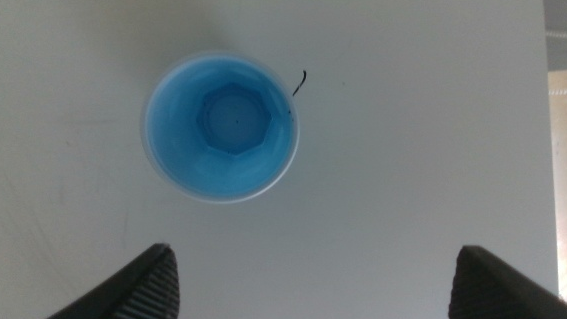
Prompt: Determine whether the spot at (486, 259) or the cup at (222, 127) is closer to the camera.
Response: the spot at (486, 259)

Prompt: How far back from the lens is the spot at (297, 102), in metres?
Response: 0.293 metres

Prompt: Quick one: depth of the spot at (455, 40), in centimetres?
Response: 29.2 centimetres

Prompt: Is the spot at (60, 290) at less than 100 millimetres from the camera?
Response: no

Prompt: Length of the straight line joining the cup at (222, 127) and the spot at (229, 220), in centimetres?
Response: 6.2 centimetres

